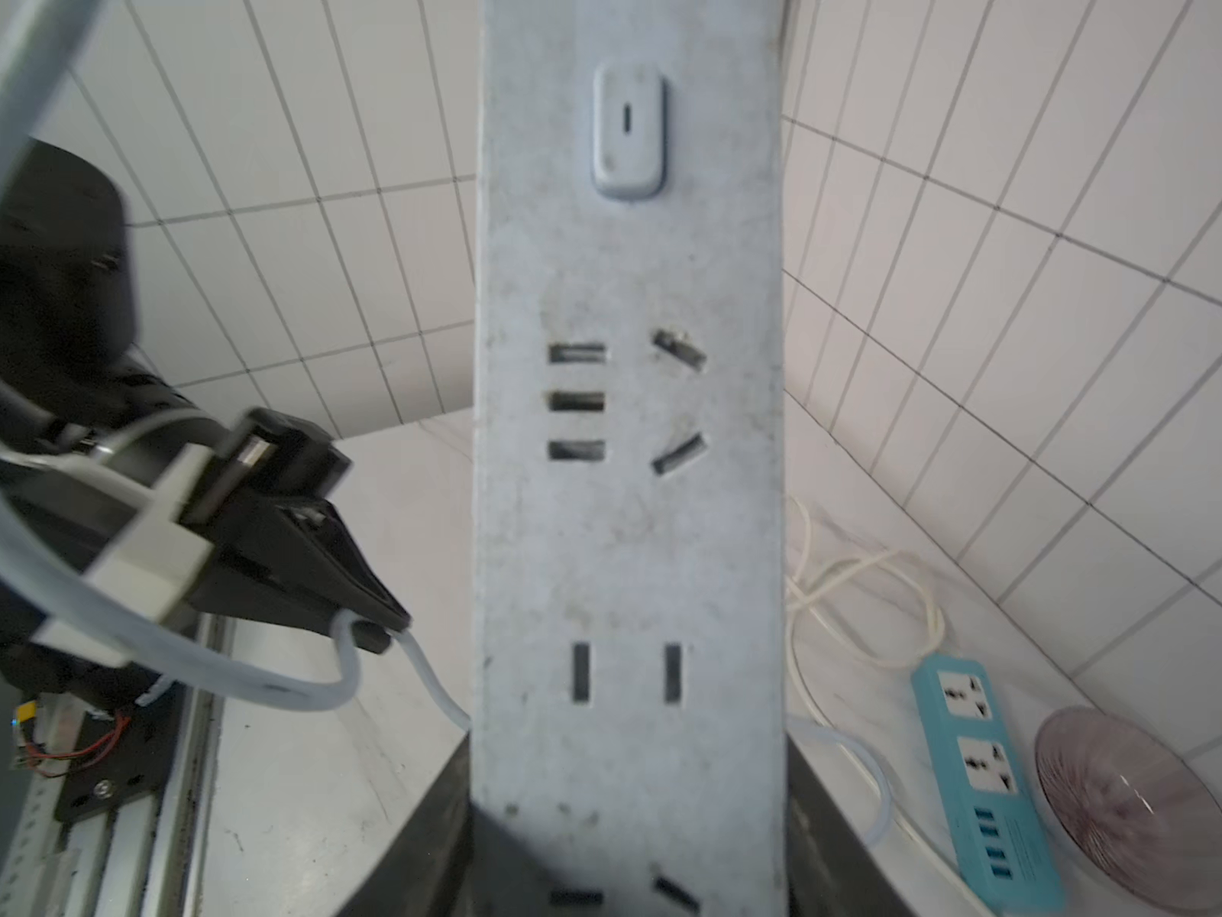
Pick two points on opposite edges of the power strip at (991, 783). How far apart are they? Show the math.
Real size: about 6.2 cm
Opposite edges: (942, 800), (1023, 773)
Apparent size = sqrt((1023 - 942)^2 + (800 - 773)^2) = 85 px
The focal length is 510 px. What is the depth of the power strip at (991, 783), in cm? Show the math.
Distance from the camera = focal length * real size / apparent size = 510 * 6.2 / 85 = 37.2 cm
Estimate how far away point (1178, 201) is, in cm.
33.0
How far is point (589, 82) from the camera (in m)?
0.07
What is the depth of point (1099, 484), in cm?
40.8
